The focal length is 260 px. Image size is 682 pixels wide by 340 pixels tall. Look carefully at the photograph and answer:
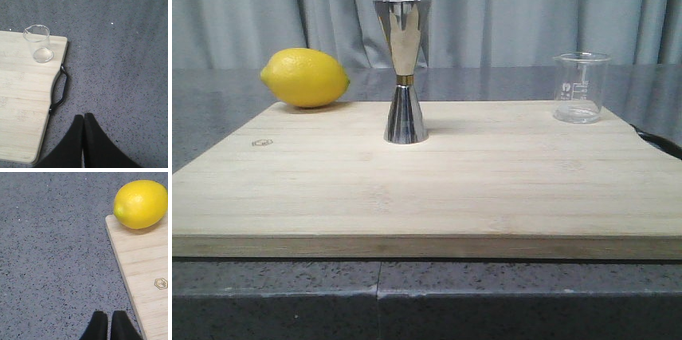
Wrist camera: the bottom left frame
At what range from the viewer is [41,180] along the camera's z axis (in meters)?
0.503

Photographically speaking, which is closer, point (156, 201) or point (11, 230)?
point (156, 201)

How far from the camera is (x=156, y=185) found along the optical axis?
1.131 ft

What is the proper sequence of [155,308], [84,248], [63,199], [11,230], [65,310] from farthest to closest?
1. [63,199]
2. [11,230]
3. [84,248]
4. [65,310]
5. [155,308]

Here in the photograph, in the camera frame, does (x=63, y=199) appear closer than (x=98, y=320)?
No

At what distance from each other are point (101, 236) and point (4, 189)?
0.207 metres

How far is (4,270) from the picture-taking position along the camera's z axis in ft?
1.204

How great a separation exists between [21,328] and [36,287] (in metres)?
0.056

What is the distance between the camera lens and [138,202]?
0.331 m

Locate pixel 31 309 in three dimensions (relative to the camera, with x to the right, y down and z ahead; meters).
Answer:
(-0.062, 0.064, 0.325)

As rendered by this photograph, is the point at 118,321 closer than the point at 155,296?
Yes

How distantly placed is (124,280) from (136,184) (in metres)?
0.126

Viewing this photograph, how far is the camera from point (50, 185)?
0.490 metres

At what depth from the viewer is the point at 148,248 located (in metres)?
0.353

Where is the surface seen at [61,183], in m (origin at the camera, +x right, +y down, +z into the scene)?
(-0.040, -0.135, 0.495)

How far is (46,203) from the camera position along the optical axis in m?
0.458

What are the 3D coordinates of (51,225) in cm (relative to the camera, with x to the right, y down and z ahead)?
(-5.1, -4.7, 42.1)

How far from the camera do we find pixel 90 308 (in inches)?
12.60

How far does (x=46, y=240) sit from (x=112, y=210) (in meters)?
0.120

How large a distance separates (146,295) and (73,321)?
0.296 feet

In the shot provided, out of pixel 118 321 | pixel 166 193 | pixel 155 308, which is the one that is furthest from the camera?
pixel 166 193

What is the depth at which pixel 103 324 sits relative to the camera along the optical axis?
0.328 feet

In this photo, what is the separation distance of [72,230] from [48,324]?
6.23 inches
